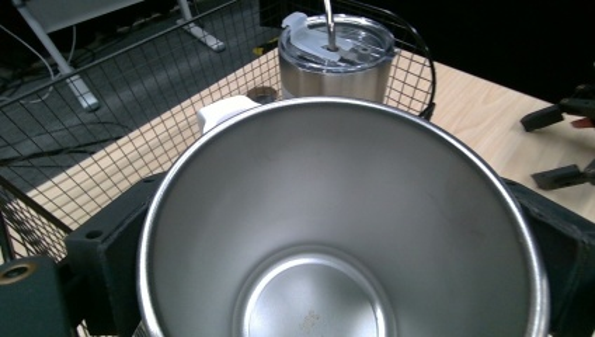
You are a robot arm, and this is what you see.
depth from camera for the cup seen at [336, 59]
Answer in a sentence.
The depth of the cup seen at [336, 59] is 221 mm.
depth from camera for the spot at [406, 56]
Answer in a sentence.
The depth of the spot at [406, 56] is 528 mm.
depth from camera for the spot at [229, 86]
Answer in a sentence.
The depth of the spot at [229, 86] is 488 mm.
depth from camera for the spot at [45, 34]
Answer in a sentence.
The depth of the spot at [45, 34] is 1368 mm.
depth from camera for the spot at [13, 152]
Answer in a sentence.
The depth of the spot at [13, 152] is 1249 mm.
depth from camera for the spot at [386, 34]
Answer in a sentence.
The depth of the spot at [386, 34] is 224 mm.
